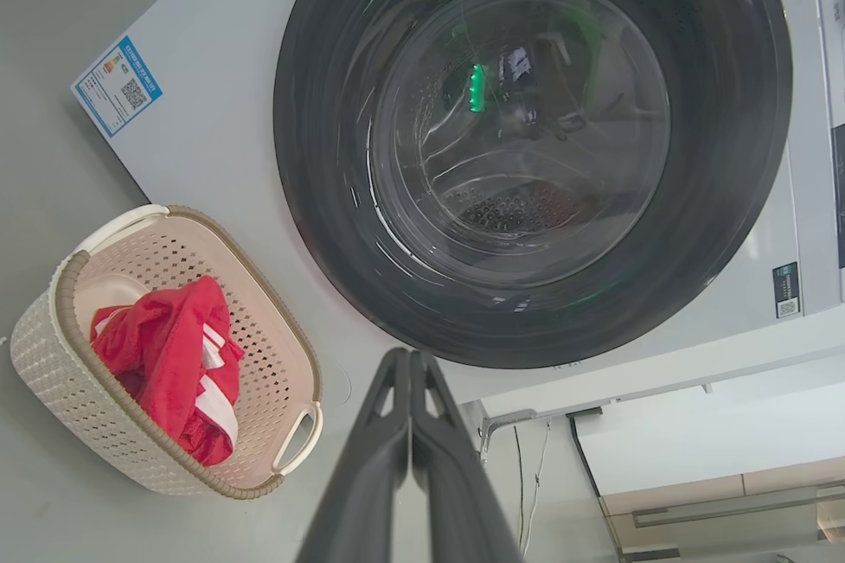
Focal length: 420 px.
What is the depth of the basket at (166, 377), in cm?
43.1
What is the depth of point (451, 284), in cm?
49.8
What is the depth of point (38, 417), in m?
0.388
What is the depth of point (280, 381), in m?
0.567
